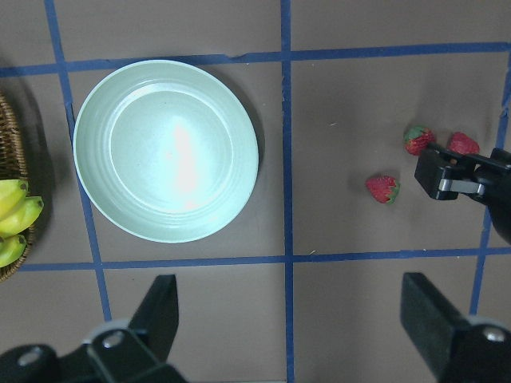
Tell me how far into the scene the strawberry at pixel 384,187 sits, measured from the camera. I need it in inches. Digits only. 16.1
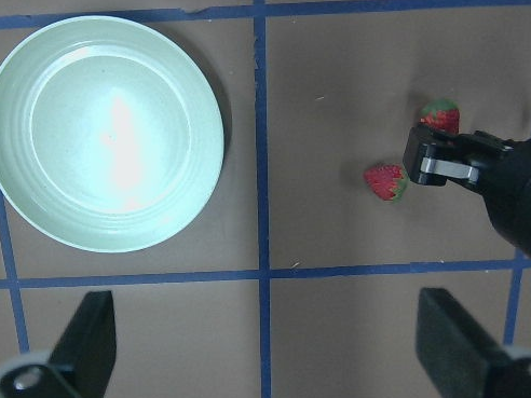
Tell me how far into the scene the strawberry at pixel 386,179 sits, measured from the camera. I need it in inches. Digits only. 16.8
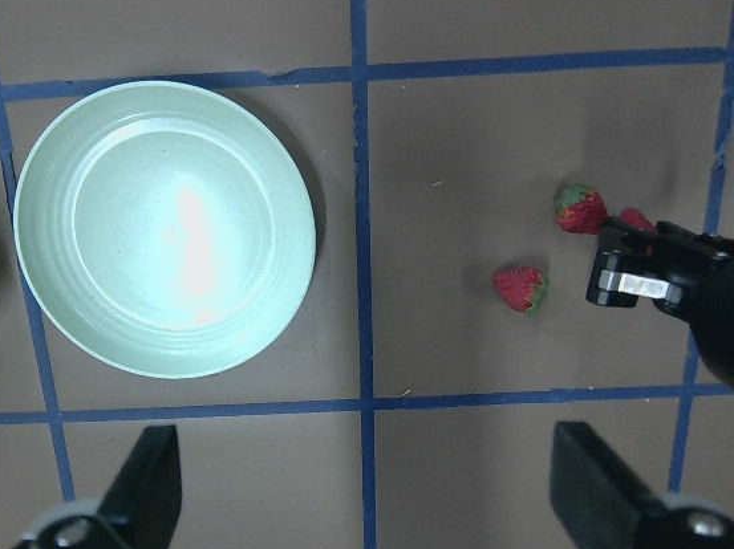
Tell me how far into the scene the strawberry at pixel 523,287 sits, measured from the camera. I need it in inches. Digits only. 16.3
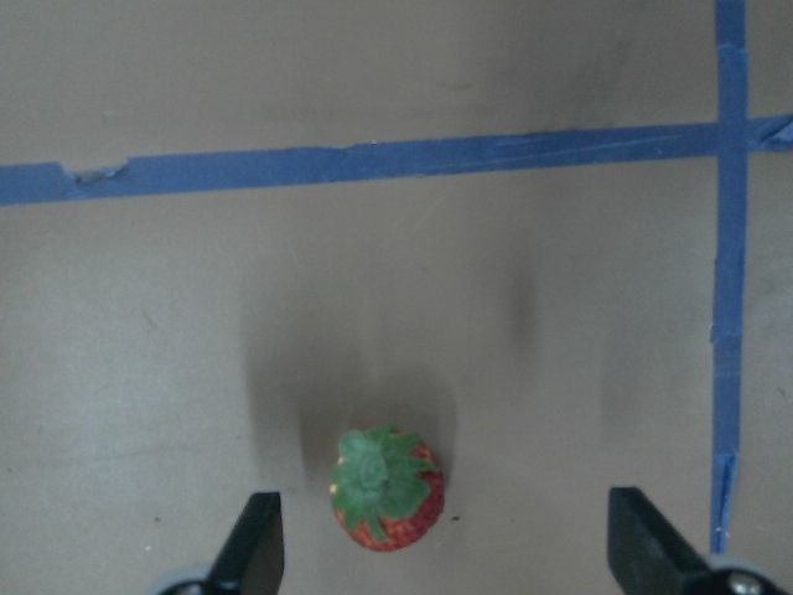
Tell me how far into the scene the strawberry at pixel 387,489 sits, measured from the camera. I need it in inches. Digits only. 5.6
